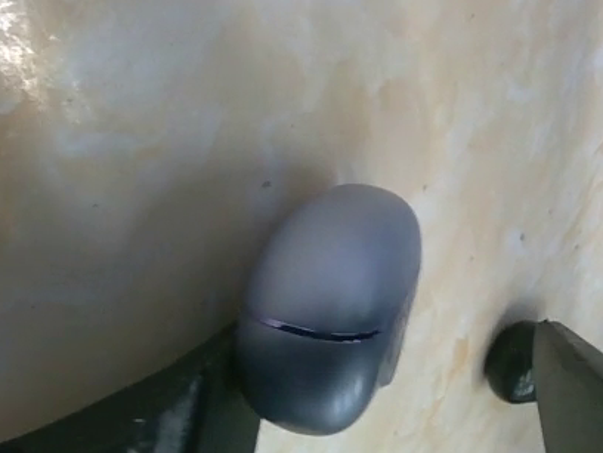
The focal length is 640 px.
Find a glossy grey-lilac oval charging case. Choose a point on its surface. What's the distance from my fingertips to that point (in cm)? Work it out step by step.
Where the fingertips would meet: pixel (394, 338), depth ~ 14.9 cm
Glossy grey-lilac oval charging case: pixel (330, 295), depth ~ 11.8 cm
Forward = object depth - fingertip depth = 11.8 - 14.9 = -3.1 cm
Right of the fingertips ~ -1.2 cm
Down from the fingertips ~ -1.2 cm
Straight-line distance = sqrt(forward**2 + right**2 + down**2) = sqrt((-3.1)**2 + (-1.2)**2 + (-1.2)**2) = 3.5 cm
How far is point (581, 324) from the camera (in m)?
0.417
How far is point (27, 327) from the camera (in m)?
0.106
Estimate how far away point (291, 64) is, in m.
0.133
